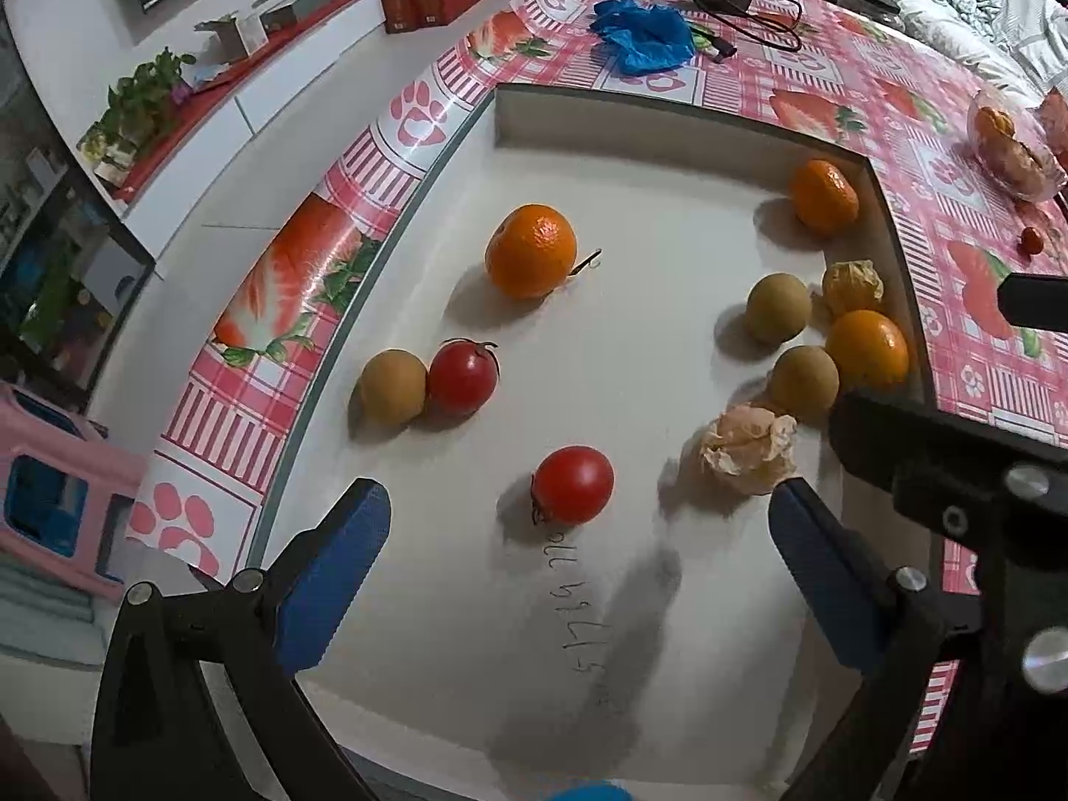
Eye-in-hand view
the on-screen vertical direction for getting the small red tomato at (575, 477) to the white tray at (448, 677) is down
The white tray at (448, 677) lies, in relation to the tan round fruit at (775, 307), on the left side of it in the image.
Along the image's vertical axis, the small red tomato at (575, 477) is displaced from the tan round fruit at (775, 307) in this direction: down.
